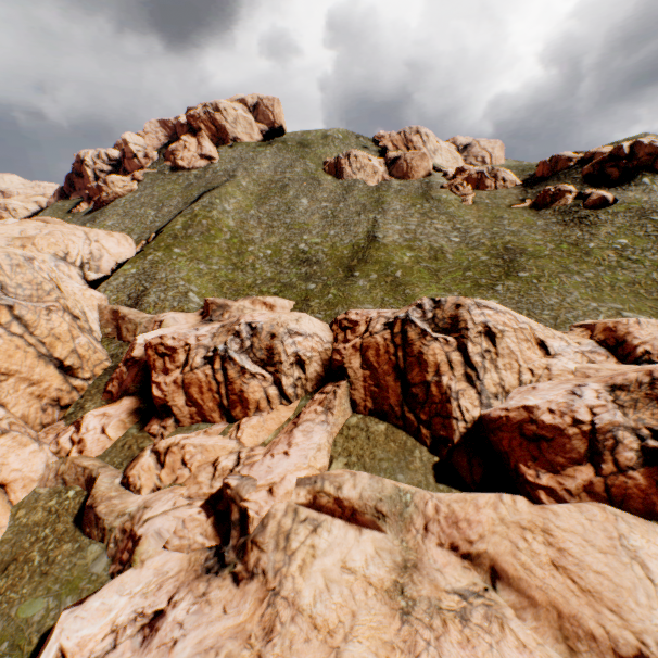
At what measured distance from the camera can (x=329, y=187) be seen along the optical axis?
76.4 m

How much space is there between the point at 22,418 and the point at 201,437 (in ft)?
53.5

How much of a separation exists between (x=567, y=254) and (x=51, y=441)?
59.2 meters

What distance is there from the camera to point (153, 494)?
971 inches

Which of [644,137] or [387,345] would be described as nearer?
[387,345]

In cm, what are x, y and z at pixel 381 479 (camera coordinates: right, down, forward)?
(324, 921, 2118)

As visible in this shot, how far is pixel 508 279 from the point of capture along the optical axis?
136 feet

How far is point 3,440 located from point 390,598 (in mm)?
31050

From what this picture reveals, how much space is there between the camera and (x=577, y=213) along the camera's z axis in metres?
51.3

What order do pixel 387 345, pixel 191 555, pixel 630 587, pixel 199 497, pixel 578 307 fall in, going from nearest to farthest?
pixel 630 587 < pixel 191 555 < pixel 199 497 < pixel 387 345 < pixel 578 307

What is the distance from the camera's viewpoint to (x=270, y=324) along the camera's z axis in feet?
104

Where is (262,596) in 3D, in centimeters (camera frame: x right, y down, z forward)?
(-304, 1221, 1581)

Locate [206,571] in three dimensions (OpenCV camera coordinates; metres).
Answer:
(-6.36, 12.64, 18.10)

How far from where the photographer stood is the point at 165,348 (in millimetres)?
32326

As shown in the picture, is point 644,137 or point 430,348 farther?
point 644,137

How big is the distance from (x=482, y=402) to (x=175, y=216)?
66.7 meters

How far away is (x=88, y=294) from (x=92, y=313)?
2.84 m

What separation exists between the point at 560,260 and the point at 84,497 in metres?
54.4

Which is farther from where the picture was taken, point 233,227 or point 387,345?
point 233,227

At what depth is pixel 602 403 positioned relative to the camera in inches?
779

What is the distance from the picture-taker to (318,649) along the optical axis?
12639 millimetres

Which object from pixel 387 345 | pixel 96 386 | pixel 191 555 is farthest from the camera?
pixel 96 386
